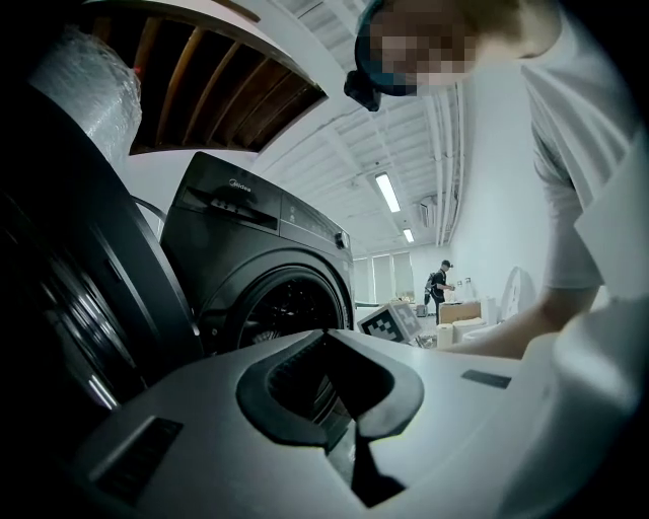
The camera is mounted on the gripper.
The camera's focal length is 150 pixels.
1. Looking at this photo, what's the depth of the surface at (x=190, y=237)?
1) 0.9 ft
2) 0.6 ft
2
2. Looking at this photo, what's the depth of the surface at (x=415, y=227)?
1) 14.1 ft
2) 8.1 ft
1
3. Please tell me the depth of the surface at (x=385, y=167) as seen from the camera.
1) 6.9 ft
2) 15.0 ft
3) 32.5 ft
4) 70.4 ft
1
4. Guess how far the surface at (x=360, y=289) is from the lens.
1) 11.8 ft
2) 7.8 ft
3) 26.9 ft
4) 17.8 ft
4
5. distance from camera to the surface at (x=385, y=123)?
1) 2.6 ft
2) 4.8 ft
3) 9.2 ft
2
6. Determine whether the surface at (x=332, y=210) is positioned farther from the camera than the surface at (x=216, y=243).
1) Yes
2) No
1
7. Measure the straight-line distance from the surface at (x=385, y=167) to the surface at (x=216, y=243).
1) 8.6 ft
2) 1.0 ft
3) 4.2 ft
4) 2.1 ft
1
